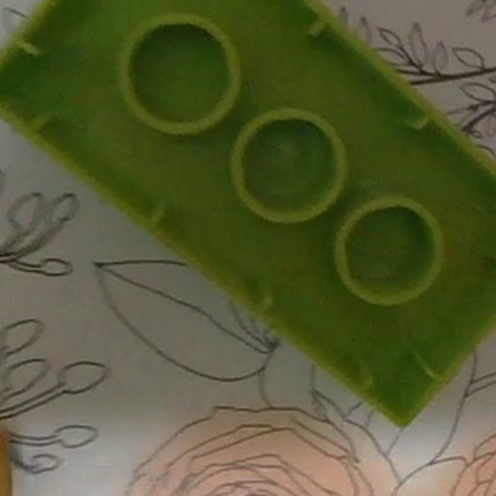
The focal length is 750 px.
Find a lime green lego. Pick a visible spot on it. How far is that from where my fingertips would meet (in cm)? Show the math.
Where the fingertips would meet: at (305, 451), depth ≈ 9.3 cm
Lime green lego: at (179, 73), depth ≈ 8.3 cm
Forward = object depth − fingertip depth = 8.3 − 9.3 = -1.0 cm
Right of the fingertips ≈ -1.4 cm
Down from the fingertips ≈ -4.6 cm
Total distance = √(forward² + right² + down²) = √((-1.0)² + (-1.4)² + (-4.6)²) = 4.9 cm
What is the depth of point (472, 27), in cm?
9.8
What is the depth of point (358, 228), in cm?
8.7
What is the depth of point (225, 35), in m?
0.08
